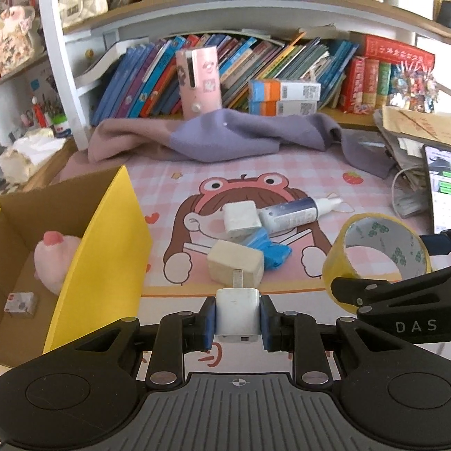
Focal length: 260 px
To grab the pink plush toy from the side while staying clear of the white charger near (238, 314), approach from its left or right side, camera's view?
[A] left
[B] right
Answer: A
If this photo were printed on thin paper and held up to a light, would the small white bottle near (282, 217) look to the left or right of the pink plush toy when seen from the back?
[A] right
[B] left
Answer: B
Which side of the image, right or left, is nearer to the cardboard box near (107, 284)?
[A] right
[B] left
Answer: B
